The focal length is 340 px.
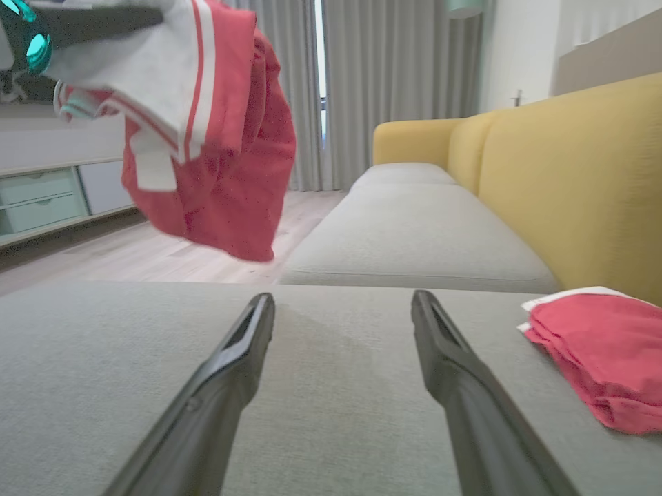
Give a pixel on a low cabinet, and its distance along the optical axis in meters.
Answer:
[1,199], 1.736 meters

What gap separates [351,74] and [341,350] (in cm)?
366.2

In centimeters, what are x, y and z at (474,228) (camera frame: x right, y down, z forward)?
(35.2, -4.8, 82.9)

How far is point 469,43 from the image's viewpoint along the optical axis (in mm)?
3214

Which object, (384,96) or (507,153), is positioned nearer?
(507,153)

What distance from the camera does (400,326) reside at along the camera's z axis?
1.208 ft

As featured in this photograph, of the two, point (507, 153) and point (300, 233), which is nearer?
point (507, 153)

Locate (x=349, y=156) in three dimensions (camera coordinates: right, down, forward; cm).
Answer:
(20.4, -98.1, 372.3)

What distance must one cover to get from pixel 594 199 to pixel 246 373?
0.690 metres

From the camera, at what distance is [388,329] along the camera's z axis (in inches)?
14.27

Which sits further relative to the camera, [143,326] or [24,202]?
[24,202]

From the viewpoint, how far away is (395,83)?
3430 mm

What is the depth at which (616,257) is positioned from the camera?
53.0cm

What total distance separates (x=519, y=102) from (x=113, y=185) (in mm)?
2667

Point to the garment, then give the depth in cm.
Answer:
(206,138), 24.2 cm

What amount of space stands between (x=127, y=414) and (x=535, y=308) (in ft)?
1.305

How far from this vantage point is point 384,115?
3534 millimetres

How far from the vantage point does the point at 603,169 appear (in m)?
0.553

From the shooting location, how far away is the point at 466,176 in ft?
5.689

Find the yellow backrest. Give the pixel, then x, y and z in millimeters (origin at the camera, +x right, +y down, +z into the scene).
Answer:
[620,173], at (450, -117, 516)
